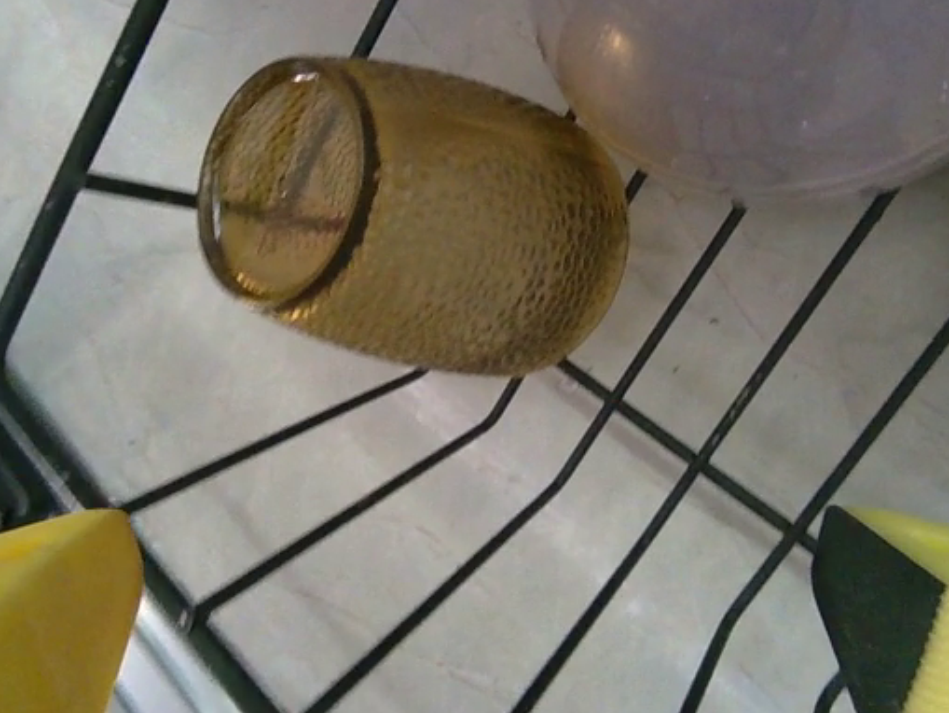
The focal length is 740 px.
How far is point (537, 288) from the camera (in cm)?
15.4
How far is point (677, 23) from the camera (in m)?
0.12
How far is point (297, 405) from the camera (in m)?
0.26
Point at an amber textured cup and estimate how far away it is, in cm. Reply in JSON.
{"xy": [412, 213], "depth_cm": 12.9}
